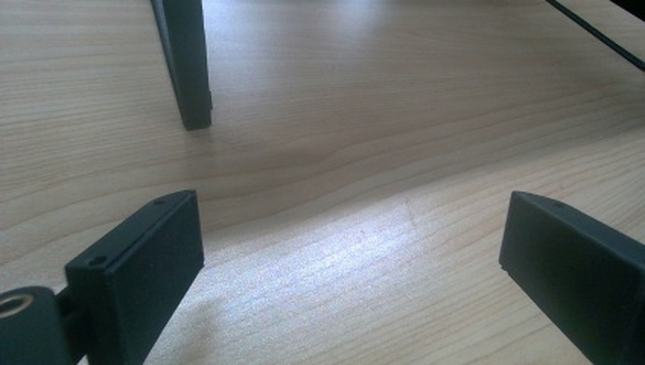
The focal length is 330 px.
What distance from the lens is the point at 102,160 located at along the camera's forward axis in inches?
5.36

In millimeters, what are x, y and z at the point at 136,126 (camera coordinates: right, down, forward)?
(-85, -26, 150)

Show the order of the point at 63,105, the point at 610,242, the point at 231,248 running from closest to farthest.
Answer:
the point at 610,242 < the point at 231,248 < the point at 63,105

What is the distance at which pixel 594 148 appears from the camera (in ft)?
0.72

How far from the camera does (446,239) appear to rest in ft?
0.49

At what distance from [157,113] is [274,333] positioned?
0.12 meters

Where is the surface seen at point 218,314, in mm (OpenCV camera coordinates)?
(-35, 44, 111)

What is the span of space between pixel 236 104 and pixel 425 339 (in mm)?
139

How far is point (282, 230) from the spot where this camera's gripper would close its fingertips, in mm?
36

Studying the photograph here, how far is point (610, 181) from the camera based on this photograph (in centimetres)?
20.3

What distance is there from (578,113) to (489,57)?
0.258 ft

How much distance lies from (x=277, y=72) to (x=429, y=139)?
3.84 inches

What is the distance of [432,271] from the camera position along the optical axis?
0.14m

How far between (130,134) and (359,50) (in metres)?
0.16

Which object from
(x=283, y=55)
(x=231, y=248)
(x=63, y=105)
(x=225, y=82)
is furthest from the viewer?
(x=283, y=55)

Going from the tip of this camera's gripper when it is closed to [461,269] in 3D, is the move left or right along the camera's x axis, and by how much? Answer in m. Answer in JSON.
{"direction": "right", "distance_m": 0.050}

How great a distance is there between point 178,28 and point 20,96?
9.4cm

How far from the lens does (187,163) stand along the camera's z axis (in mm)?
144

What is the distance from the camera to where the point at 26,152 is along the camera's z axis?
0.430 feet

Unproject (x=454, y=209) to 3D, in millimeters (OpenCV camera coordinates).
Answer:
(64, 13, 162)

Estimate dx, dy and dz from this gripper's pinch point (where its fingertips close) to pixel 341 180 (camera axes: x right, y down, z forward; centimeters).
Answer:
(-0.1, -0.9, 4.4)

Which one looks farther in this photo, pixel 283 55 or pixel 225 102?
pixel 283 55

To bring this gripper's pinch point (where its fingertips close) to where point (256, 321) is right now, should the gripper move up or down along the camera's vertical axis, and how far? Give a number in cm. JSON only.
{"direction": "down", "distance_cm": 4.0}

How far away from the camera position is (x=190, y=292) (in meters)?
0.11

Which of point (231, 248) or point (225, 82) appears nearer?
point (231, 248)

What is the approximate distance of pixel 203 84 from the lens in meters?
0.13

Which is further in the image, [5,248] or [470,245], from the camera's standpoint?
[470,245]
